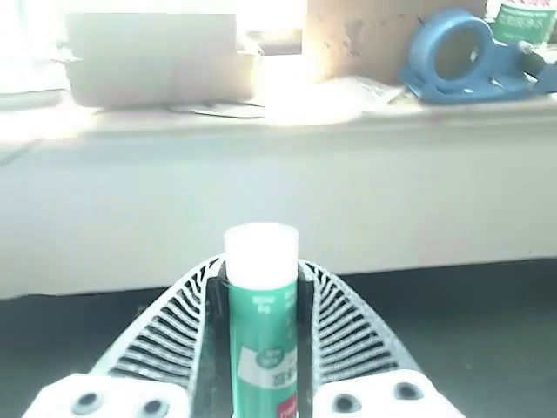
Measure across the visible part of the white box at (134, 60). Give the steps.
Real size ≈ 16.8 cm
Edge pixels: (70, 60), (251, 60)
Size in pixels = 251 − 70 = 181 px
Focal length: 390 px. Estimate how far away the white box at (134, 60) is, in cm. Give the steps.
Distance from the camera = focal length × real size ÷ size in pixels = 390 × 16.8 ÷ 181 = 36.2 cm
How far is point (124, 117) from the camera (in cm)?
39.6
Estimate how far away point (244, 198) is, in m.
0.46
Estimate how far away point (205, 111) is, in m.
0.40
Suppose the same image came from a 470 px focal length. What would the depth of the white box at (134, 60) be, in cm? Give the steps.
Distance from the camera = focal length × real size ÷ size in pixels = 470 × 16.8 ÷ 181 = 43.6 cm
